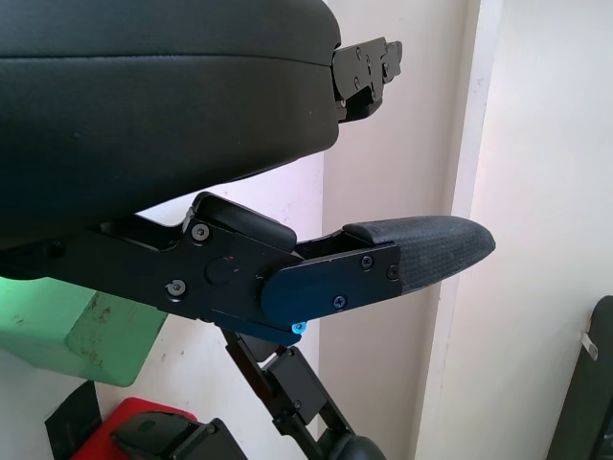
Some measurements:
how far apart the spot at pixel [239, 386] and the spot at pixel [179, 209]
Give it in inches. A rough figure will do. approximately 8 in
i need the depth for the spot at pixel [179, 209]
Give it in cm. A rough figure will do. approximately 26 cm
